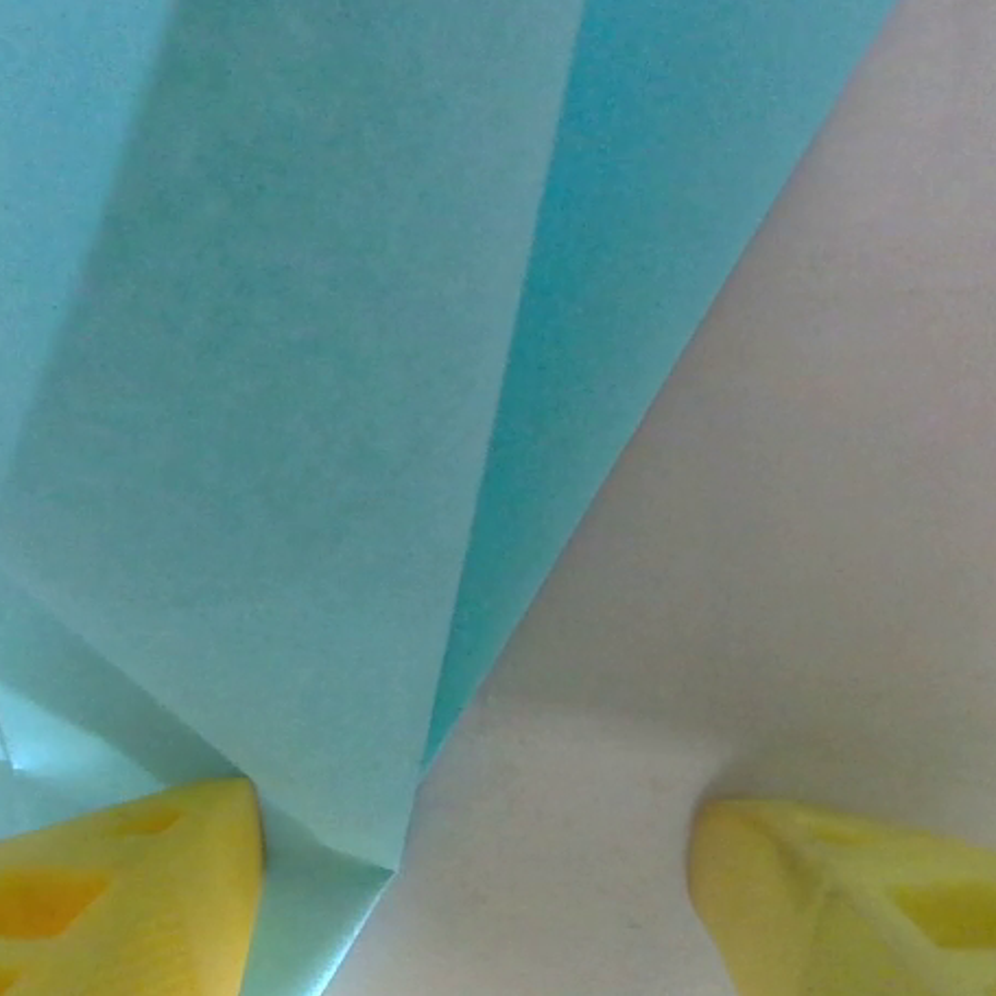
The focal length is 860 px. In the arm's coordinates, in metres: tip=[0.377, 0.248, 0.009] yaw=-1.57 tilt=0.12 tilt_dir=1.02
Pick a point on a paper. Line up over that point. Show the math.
Paper: at (282, 306)
Going straight down, the gripper lands at: (501, 822)
Error right in the image ≈ -0.018 m
Error up in the image ≈ 0.056 m
Image right, in the arm's axes = (cos(yaw), sin(yaw)) = (cos(-1.57), sin(-1.57)) = (0.001, -1.000)
Image up, in the arm's axes = (-sin(yaw), cos(yaw)) = (1.000, 0.001)
Move = error right × image right + error up × image up = -0.018 × (0.001, -1.000) + 0.056 × (1.000, 0.001) = (0.056, 0.018) m
Target = tip + move = (0.377, 0.248) + (0.056, 0.018) = (0.433, 0.266) m
Length of the move = √(0.056² + 0.018²) = 0.059 m
Lined up before the move (within 0.02 m)? 0.059 ≥ 0.02, so no
